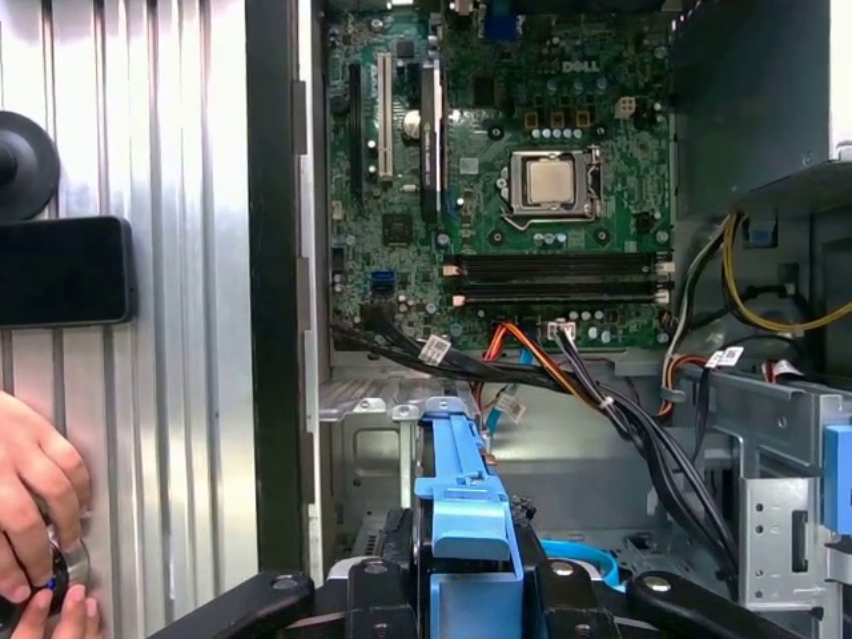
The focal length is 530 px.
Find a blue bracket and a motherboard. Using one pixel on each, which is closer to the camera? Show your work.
Blue bracket: at (835, 435), depth: about 22.6 cm
Motherboard: at (501, 143), depth: about 37.4 cm
Depths: 22.6 < 37.4
Answer: blue bracket
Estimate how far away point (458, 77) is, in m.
0.37
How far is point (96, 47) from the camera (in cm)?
39.2
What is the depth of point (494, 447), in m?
0.40
